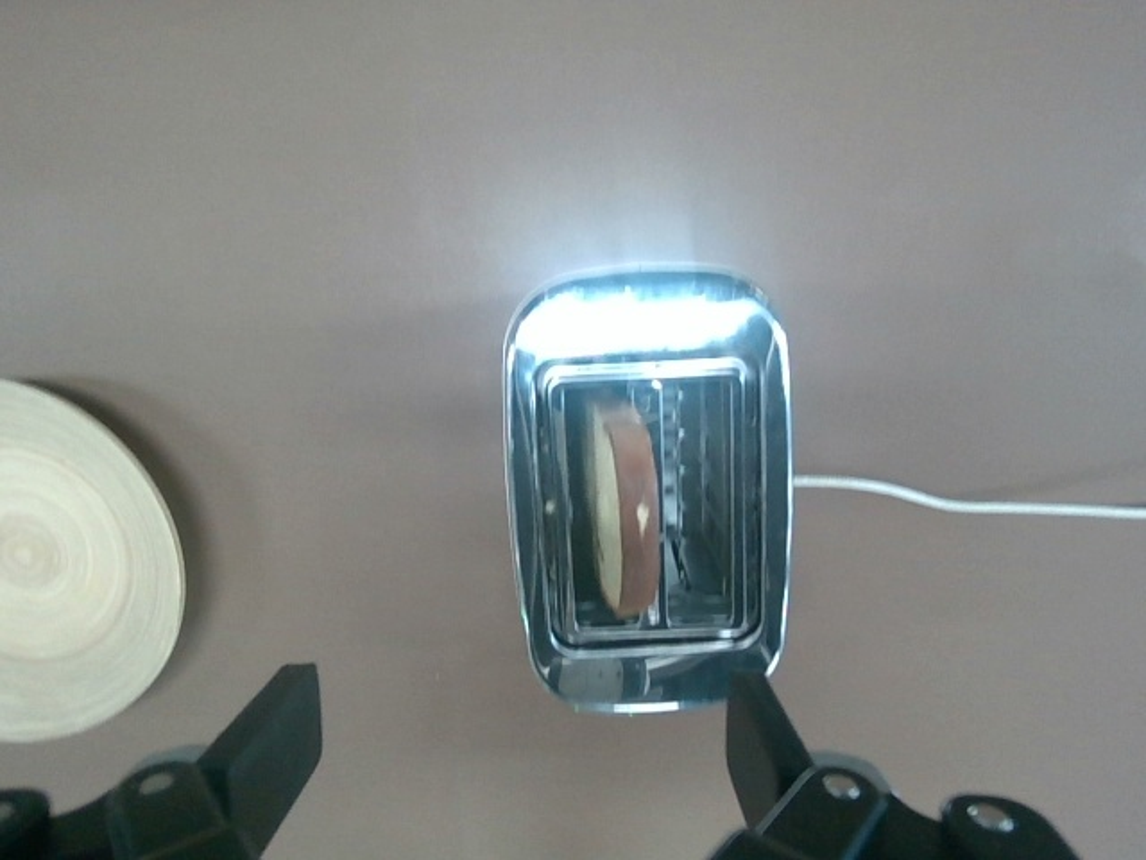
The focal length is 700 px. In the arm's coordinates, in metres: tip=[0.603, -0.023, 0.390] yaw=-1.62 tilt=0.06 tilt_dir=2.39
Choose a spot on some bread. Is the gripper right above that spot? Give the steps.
Bread: at (622, 484)
Going straight down, the gripper lands at: (568, 478)
Gap right in the image ≈ 0.028 m
Gap up in the image ≈ 0.009 m
Image right, in the arm's axes = (cos(yaw), sin(yaw)) = (cos(-1.62), sin(-1.62)) = (-0.049, -0.999)
Image up, in the arm's axes = (-sin(yaw), cos(yaw)) = (0.999, -0.049)
Move = gap right × image right + gap up × image up = 0.028 × (-0.049, -0.999) + 0.009 × (0.999, -0.049) = (0.008, -0.028) m
Target = tip + move = (0.603, -0.023) + (0.008, -0.028) = (0.611, -0.051) m
Distance to move = √(0.008² + (-0.028)²) = 0.029 m
Lined up (within 0.02 m)? 0.029 ≥ 0.02, so no
